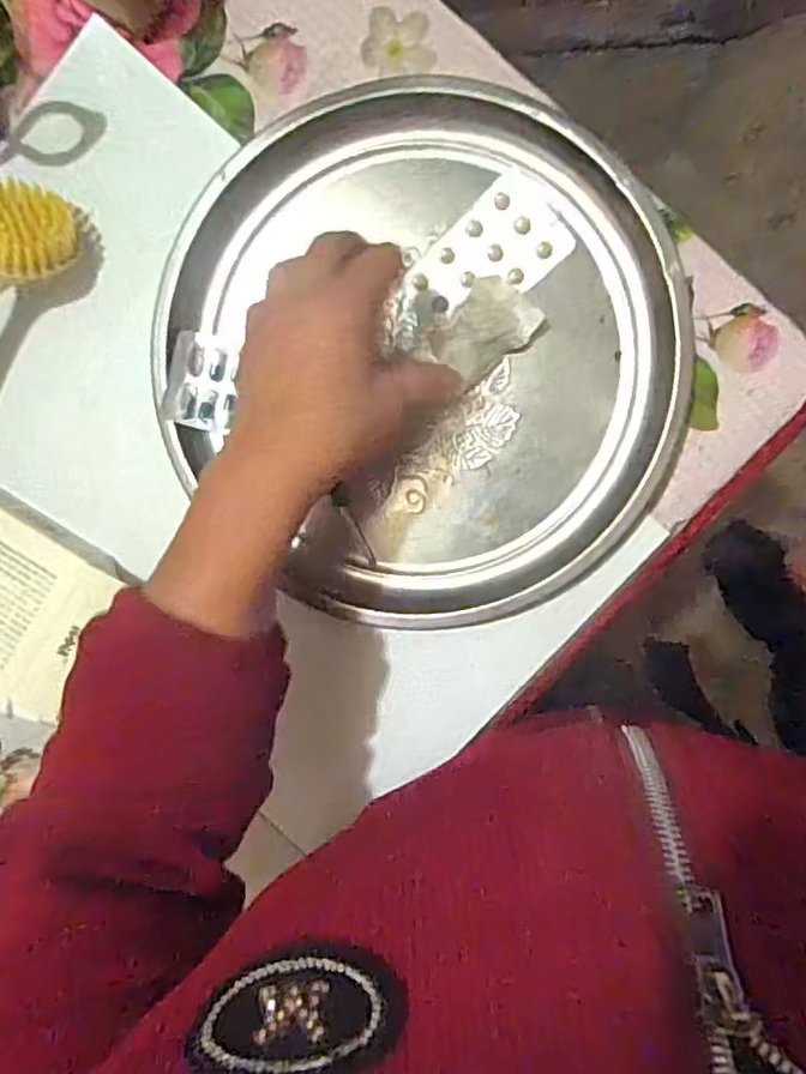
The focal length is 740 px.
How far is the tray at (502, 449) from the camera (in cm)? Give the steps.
Endpoints: (423, 77), (423, 629)
Real size ≈ 31.7 cm
Apparent size = 629 - 77 = 552 px
Depth = focal length × real size / apparent size = 740 × 31.7 / 552 = 42.5 cm
